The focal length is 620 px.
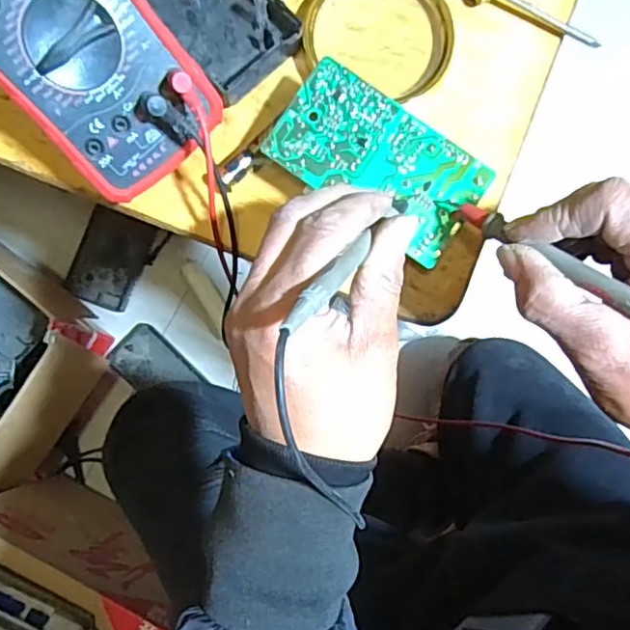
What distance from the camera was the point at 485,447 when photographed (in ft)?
2.115

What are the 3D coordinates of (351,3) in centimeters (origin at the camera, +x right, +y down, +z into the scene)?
(2.3, -18.8, 38.7)

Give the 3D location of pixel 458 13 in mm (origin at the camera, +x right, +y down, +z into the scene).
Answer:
(90, -185, 391)

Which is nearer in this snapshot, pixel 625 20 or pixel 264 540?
pixel 264 540

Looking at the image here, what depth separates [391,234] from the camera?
0.924ft

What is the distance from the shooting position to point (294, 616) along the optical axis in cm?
26.2

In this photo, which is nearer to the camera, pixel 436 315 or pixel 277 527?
pixel 277 527

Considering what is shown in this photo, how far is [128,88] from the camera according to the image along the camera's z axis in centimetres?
33.5

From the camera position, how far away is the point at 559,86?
0.992 metres

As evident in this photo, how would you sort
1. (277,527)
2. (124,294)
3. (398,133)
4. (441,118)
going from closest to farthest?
(277,527), (398,133), (441,118), (124,294)

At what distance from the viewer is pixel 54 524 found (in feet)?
2.297

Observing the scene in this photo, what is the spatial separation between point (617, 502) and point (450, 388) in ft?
0.799

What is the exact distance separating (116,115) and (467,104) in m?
0.206

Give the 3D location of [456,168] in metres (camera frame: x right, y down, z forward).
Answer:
(0.078, -0.079, 0.338)

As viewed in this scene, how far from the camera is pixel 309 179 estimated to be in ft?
1.134

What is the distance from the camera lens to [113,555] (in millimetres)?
698

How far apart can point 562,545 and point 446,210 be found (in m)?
0.300

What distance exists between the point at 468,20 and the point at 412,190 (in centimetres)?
13.2

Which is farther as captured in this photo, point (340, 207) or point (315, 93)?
point (315, 93)

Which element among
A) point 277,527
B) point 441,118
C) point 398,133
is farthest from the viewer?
point 441,118

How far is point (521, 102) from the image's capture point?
0.379 meters

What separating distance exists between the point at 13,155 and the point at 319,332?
0.248m

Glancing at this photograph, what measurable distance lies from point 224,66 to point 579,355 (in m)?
0.266
